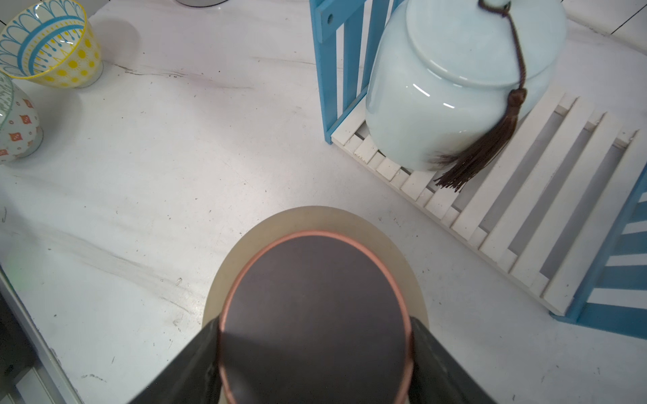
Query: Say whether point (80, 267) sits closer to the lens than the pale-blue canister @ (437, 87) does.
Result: nope
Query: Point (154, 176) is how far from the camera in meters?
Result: The depth is 0.28 metres.
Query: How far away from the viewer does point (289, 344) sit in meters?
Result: It's 0.08 metres away.
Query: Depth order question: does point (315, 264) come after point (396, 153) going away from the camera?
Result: nope
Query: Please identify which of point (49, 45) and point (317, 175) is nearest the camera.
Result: That would be point (317, 175).
